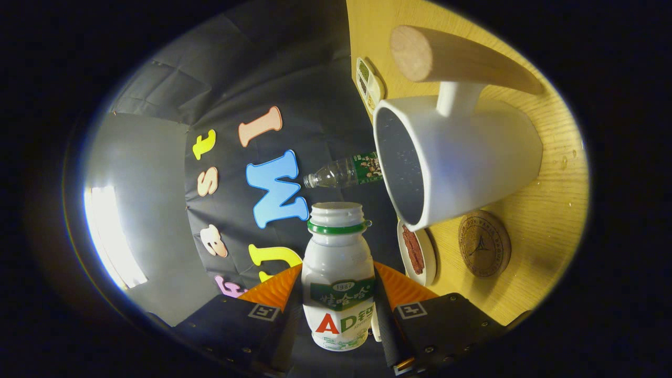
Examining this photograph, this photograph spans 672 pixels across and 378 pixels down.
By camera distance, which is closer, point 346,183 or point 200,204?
point 346,183

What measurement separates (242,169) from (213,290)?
1.14 meters

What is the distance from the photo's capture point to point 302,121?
2.628 feet

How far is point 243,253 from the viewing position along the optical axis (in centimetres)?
81.7

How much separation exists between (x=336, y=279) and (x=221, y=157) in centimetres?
114.5

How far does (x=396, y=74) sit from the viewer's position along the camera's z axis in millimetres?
205

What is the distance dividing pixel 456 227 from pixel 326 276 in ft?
0.56

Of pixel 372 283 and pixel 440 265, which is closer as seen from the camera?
pixel 372 283

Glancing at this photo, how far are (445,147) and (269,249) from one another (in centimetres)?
90.0

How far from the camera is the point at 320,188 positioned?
76.0cm

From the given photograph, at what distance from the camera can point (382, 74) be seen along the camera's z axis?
25.9cm

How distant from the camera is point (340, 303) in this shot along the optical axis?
9.5 cm

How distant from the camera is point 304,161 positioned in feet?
2.59

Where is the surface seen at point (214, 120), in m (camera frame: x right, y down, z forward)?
(-0.920, -0.627, 0.878)

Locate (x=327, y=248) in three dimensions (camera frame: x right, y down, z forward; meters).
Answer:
(-0.008, 0.039, 0.106)

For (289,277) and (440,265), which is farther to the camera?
(440,265)

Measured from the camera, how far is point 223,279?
85.0 cm
